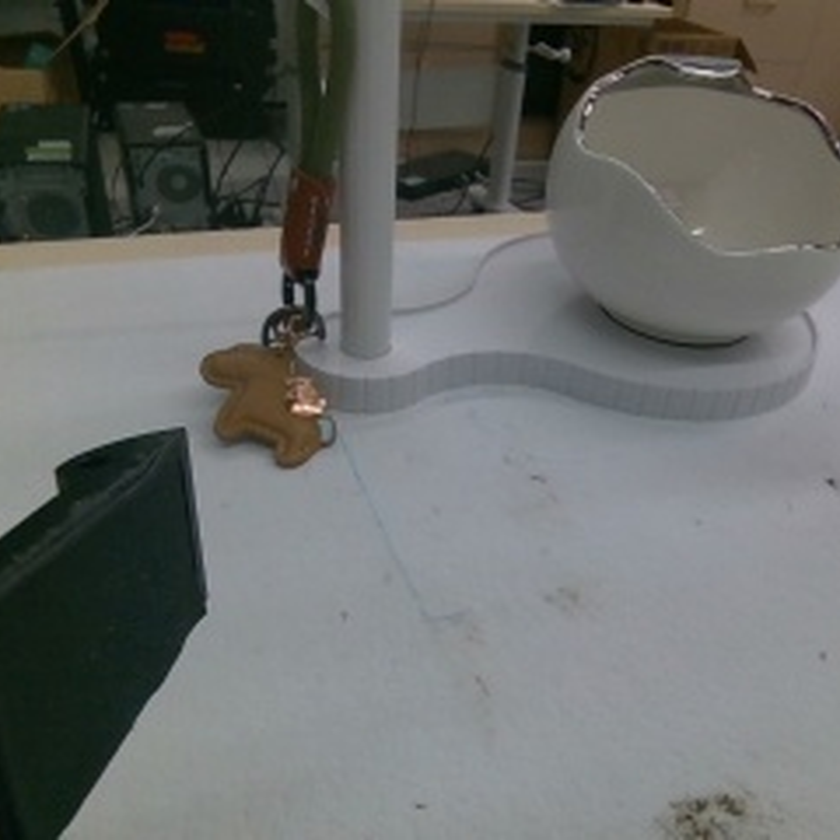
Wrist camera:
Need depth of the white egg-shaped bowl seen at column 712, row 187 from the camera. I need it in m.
The depth is 0.379 metres.

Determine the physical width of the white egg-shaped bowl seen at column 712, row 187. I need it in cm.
Looks like 12.4 centimetres.

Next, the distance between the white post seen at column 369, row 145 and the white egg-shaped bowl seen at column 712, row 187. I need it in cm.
Just about 19.7 centimetres.

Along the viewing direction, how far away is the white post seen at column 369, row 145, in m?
I'd estimate 0.256 metres.

